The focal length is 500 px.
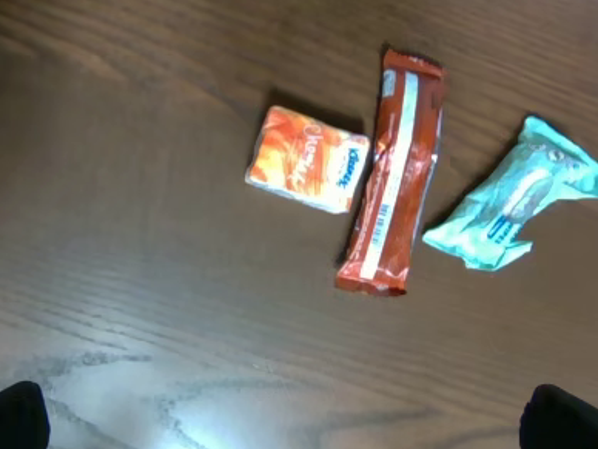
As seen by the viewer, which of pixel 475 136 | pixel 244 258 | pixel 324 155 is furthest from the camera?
pixel 475 136

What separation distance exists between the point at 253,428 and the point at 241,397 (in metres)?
0.026

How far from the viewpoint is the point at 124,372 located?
349mm

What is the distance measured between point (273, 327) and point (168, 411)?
0.096 meters

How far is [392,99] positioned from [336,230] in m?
0.100

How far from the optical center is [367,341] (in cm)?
37.9

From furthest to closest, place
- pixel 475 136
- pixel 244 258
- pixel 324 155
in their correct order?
pixel 475 136, pixel 244 258, pixel 324 155

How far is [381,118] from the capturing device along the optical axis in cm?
35.7

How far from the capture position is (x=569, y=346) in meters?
0.408

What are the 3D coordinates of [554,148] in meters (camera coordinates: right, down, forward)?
(0.180, -0.053, 0.360)

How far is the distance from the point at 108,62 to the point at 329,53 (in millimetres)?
155

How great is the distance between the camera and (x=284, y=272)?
1.200 ft

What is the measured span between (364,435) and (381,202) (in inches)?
7.06

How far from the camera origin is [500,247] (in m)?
0.352

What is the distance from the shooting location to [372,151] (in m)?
0.365

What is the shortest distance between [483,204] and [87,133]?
0.281 m

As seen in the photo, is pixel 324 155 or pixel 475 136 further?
pixel 475 136

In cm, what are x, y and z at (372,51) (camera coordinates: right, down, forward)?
(5.3, -12.6, 37.1)

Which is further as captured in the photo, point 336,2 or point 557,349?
point 557,349

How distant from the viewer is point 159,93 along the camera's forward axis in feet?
1.137

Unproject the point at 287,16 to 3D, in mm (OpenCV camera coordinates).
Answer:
(-9, -148, 360)

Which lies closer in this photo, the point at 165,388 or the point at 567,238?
the point at 165,388

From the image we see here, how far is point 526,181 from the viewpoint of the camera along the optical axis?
0.353 m
